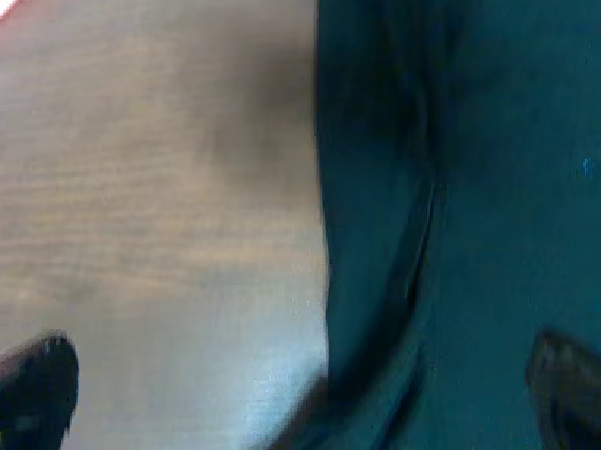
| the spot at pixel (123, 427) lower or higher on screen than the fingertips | Lower. |
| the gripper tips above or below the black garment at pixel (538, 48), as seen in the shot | Below. |
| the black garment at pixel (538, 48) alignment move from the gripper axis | Right 12cm, then up 3cm. |
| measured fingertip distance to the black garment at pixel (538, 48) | 22cm. |
